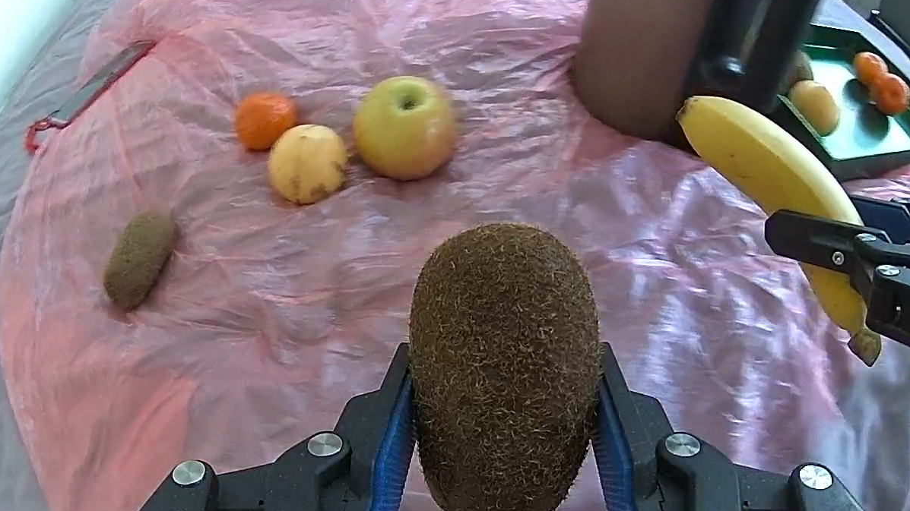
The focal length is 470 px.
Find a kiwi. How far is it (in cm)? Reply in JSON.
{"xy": [503, 370], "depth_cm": 9.1}
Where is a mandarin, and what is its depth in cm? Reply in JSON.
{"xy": [266, 121], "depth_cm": 29.0}
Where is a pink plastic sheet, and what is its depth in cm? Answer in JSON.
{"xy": [315, 301], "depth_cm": 23.1}
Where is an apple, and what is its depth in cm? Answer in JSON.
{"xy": [404, 127], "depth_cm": 27.4}
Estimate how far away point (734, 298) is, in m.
0.234
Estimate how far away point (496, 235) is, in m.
0.106
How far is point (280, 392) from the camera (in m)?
0.202
